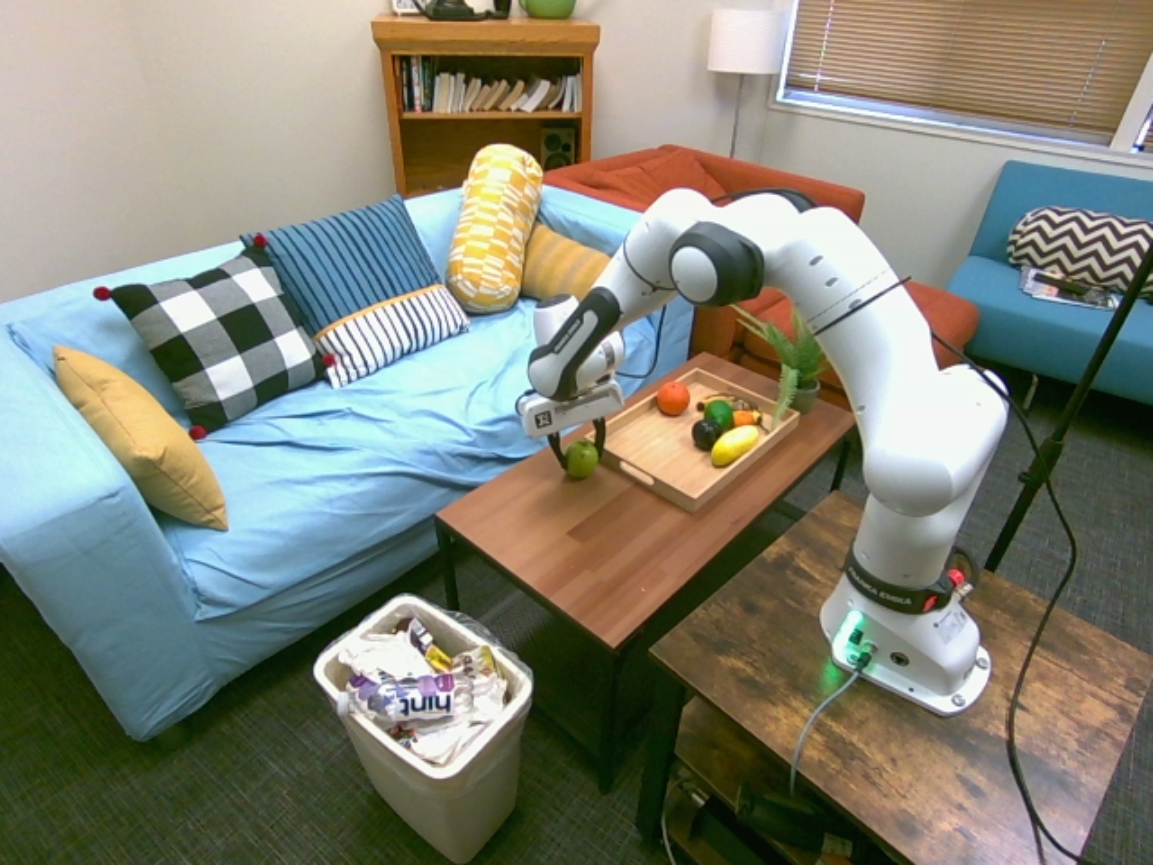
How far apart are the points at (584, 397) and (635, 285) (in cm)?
37.4
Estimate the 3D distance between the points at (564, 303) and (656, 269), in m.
0.285
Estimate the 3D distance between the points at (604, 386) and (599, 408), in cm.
5.0
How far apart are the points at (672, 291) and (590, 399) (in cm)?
38.4
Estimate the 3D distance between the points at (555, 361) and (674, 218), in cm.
30.8
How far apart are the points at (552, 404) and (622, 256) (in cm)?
38.9
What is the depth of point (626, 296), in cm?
102.2
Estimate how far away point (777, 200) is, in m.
0.883
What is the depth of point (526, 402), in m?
1.330
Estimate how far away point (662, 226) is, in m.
0.941
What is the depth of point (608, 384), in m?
1.341
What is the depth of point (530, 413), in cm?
132.7
